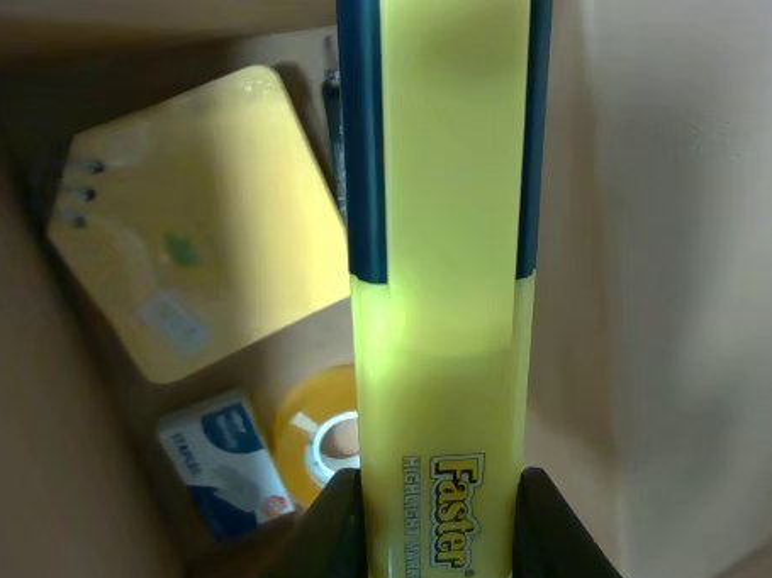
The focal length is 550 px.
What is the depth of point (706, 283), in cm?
13.7
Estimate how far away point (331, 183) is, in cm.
18.5
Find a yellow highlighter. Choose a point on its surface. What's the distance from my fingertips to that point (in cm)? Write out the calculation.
Where the fingertips would meet: at (430, 501), depth ≈ 9.5 cm
Yellow highlighter: at (443, 58), depth ≈ 5.6 cm
Ahead = object depth - fingertip depth = 5.6 - 9.5 = -3.9 cm
Right of the fingertips ≈ 0.2 cm
Down from the fingertips ≈ -5.9 cm
Distance = sqrt(ahead^2 + right^2 + down^2) = sqrt((-3.9)^2 + 0.2^2 + (-5.9)^2) = 7.1 cm
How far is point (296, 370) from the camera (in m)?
0.203
